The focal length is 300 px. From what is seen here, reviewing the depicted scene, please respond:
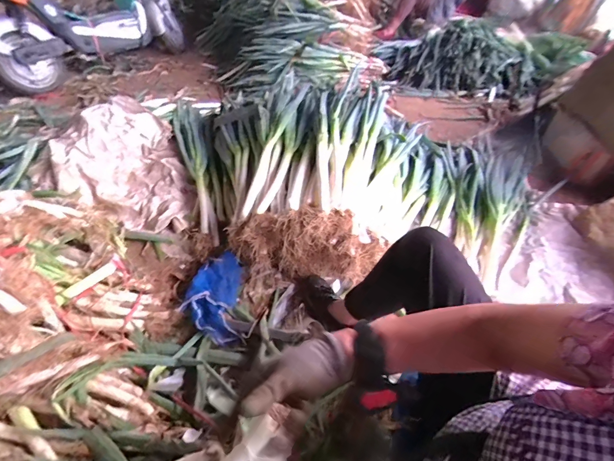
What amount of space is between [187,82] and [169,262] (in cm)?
145.3

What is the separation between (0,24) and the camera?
1516 millimetres

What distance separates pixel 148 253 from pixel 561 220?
1.53 m

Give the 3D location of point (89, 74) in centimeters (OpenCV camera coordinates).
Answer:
(-147.5, -105.5, 205.7)

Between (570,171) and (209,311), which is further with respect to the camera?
(570,171)

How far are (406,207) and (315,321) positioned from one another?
0.62m

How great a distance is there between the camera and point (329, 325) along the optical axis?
0.82m

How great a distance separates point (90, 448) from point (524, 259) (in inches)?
50.08

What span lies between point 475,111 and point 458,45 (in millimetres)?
558

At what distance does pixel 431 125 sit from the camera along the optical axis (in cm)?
172.1

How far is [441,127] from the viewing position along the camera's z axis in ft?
5.71

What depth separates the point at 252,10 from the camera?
2111 millimetres

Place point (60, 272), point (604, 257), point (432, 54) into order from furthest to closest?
point (432, 54)
point (604, 257)
point (60, 272)

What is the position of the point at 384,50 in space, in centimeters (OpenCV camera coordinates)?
(54.8, -128.1, 216.6)

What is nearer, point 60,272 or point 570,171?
point 60,272

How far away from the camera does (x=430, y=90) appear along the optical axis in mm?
1946

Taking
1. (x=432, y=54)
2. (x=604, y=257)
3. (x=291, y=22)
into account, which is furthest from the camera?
(x=432, y=54)

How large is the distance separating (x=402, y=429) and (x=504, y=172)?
1257 mm

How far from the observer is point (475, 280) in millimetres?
519

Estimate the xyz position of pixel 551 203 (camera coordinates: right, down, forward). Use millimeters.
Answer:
(968, -107, 1204)

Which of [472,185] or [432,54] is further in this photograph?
[432,54]

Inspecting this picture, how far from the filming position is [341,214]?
0.86m

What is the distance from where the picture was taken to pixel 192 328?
2.820 feet
